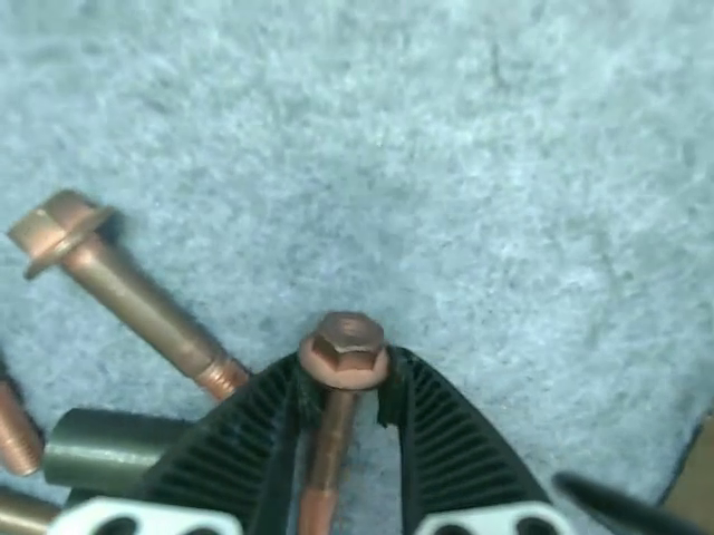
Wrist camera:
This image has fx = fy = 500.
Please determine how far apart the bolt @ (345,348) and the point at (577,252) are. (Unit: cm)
5
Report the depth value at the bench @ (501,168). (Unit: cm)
10
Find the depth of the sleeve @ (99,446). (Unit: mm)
116
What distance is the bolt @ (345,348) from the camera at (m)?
0.10
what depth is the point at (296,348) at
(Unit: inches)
5
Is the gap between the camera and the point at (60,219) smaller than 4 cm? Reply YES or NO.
NO.
